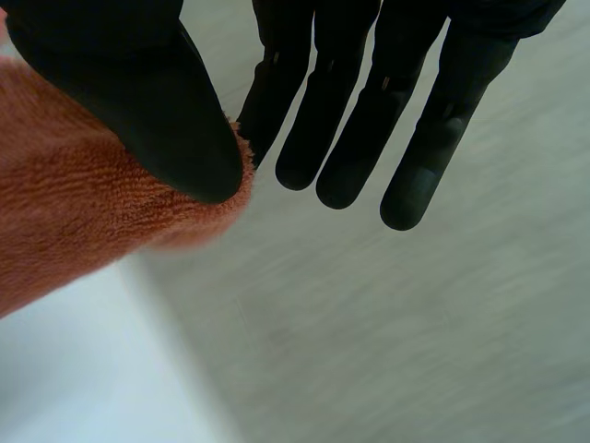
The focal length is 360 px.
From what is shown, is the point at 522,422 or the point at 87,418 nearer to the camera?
the point at 87,418

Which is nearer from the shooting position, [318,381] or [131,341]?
[131,341]

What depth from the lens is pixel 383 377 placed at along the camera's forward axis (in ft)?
1.981

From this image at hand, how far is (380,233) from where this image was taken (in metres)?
0.612

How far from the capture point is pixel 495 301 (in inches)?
23.61

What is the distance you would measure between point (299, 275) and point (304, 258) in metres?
0.030

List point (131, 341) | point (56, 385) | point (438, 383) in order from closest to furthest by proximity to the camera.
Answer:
point (56, 385), point (131, 341), point (438, 383)

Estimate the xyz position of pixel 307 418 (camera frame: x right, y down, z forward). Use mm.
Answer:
(26, 336, 607)

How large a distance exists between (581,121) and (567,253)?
0.730 ft

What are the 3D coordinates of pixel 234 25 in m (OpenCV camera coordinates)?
(-0.101, -0.340, 0.635)

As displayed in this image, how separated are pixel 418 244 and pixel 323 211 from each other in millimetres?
169

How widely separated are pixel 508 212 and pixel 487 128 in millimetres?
146

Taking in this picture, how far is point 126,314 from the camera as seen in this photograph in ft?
1.693

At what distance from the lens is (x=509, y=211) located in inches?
23.77

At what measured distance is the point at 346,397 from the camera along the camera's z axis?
0.605 metres

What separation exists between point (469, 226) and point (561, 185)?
168 mm

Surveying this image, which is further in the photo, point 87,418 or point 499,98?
point 499,98

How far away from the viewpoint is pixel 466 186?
608mm

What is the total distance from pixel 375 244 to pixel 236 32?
17.31 inches

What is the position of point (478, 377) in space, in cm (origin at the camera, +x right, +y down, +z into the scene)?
(31.0, 26.4, 59.7)

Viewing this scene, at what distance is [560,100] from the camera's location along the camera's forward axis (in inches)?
23.86

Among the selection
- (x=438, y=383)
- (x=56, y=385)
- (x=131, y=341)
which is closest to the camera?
(x=56, y=385)

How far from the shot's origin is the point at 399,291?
0.607m
